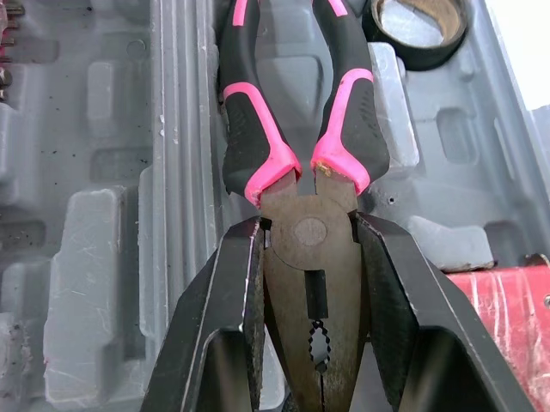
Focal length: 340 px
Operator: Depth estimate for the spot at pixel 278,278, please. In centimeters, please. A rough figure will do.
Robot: 8 centimeters.
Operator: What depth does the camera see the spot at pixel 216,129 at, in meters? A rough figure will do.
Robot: 0.11 meters.
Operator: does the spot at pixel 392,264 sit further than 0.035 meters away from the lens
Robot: Yes.
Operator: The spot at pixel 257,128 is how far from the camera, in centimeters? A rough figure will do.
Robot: 10 centimeters.
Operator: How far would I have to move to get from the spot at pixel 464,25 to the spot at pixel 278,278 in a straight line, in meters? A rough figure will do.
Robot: 0.12 meters.
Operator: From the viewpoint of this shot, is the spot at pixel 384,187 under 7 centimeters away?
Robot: No.
